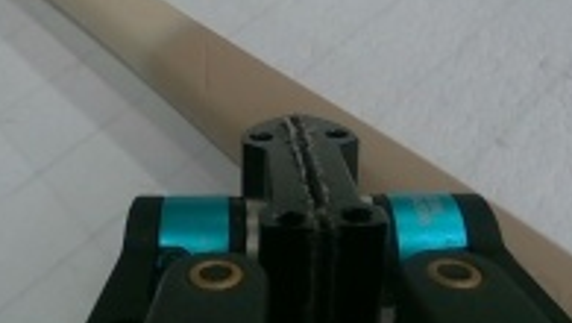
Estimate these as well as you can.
Query: Depth reading at the handle located at (195, 69)?
Result: 5.4 inches
Query: How far is the surface at (365, 45) from me, looking through this camera?
Result: 5.7 inches
Query: distance the handle located at (195, 69) and the surface at (359, 312)
Result: 3.0 inches
Query: How much extra distance from the camera does the surface at (394, 165) have compared with the surface at (541, 303)?
Result: 2.0 inches
Query: How much depth separates the surface at (359, 312) from the surface at (112, 239)?
Result: 1.7 inches
Query: Depth to the surface at (66, 227), please.
Result: 4.8 inches
